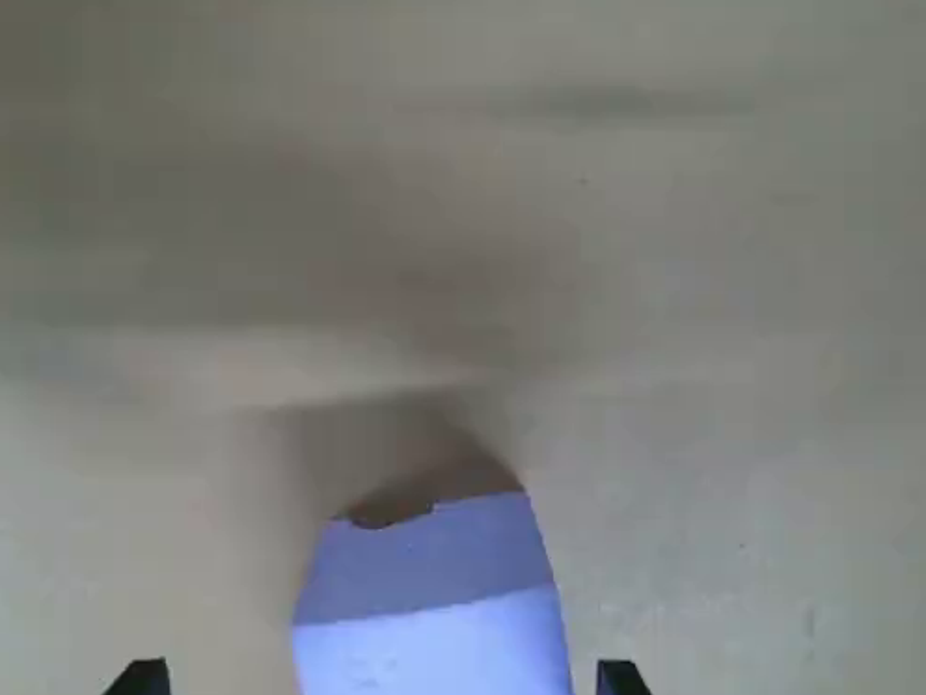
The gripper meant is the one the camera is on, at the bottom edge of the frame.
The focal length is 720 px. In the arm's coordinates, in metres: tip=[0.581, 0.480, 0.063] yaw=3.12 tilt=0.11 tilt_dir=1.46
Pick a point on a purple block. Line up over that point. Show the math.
Purple block: pixel (436, 679)
Going straight down, the gripper lands at: (389, 665)
Offset right in the picture: about 0.010 m
Offset up in the picture: about 0.004 m
Picture right, in the arm's axes = (cos(yaw), sin(yaw)) = (cos(3.12), sin(3.12)) = (-1.000, 0.022)
Picture up, in the arm's axes = (-sin(yaw), cos(yaw)) = (-0.022, -1.000)
Move = offset right * picture right + offset up * picture up = 0.010 * (-1.000, 0.022) + 0.004 * (-0.022, -1.000) = (-0.010, -0.004) m
New position = tip + move = (0.581, 0.480) + (-0.010, -0.004) = (0.571, 0.476) m
Distance to move = sqrt((-0.010)^2 + (-0.004)^2) = 0.011 m
Lined up before moving (within 0.02 m)? 0.011 < 0.02, so yes
